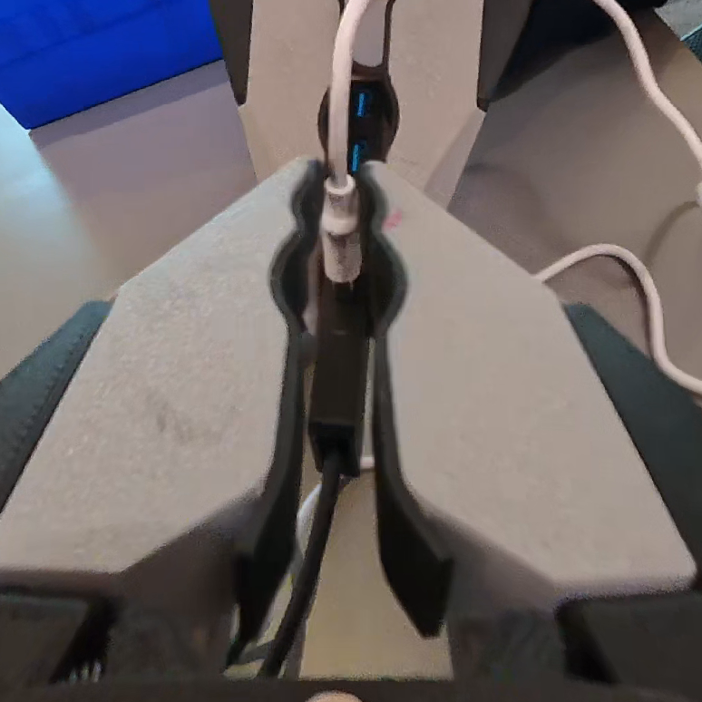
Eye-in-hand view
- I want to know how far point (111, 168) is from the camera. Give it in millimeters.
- 418 mm
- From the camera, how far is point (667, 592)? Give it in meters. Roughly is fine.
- 0.07 m
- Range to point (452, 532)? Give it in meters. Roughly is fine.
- 0.07 m
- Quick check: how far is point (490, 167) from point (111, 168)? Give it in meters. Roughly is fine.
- 0.23 m
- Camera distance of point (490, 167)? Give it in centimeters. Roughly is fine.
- 30 cm
